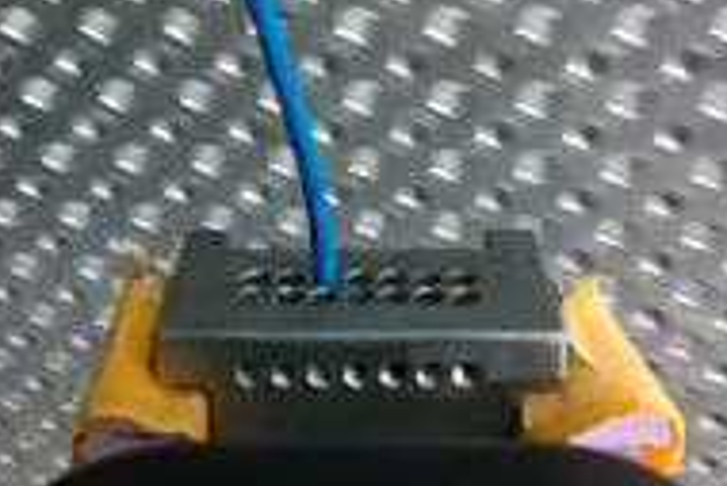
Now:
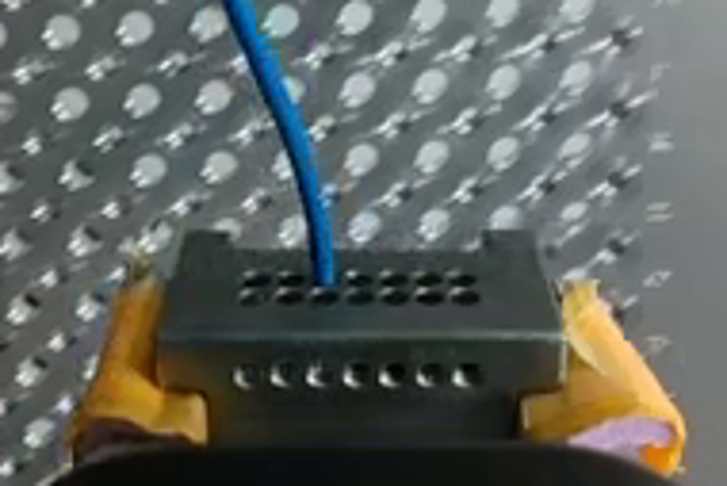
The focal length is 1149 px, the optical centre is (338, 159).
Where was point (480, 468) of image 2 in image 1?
on the gripper
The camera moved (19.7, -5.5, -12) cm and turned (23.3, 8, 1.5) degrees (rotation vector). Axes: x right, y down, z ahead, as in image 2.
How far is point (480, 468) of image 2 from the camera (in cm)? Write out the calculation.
Match in image 1: it moves with the camera, so can't triangulate
Depth by eye ≈ 8.3 cm
